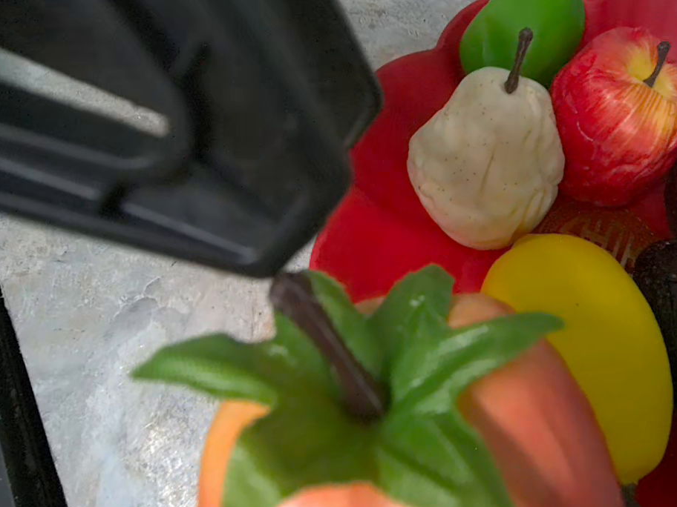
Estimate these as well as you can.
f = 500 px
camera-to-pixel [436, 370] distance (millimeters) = 61
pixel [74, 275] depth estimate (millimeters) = 289
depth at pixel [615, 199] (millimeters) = 208
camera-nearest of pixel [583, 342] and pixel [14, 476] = pixel [583, 342]
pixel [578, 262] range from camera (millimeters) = 167
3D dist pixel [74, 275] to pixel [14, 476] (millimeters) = 87
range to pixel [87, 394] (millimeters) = 259
